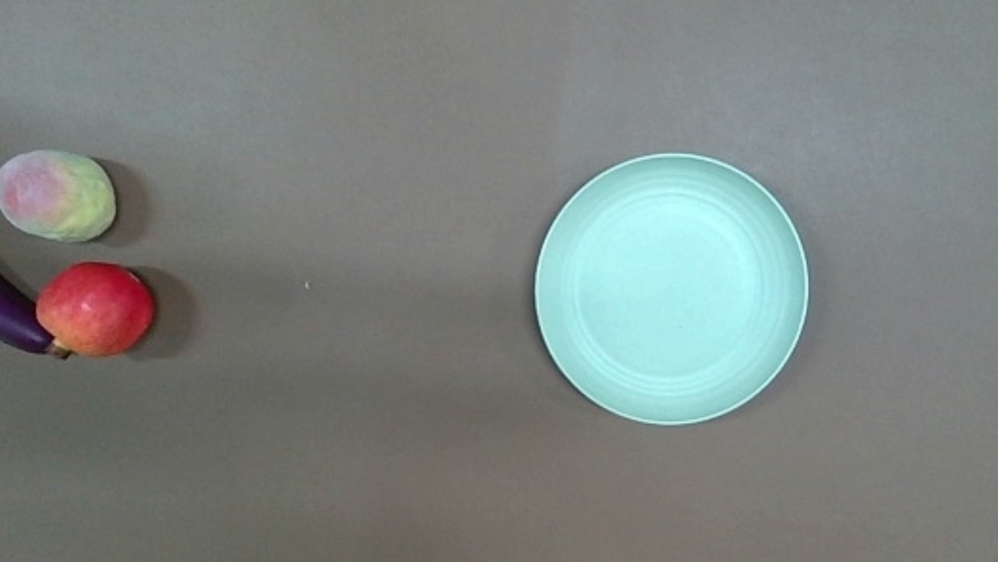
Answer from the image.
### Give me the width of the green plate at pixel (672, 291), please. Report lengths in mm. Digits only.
226

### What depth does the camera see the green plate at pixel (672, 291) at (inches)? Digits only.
24.4

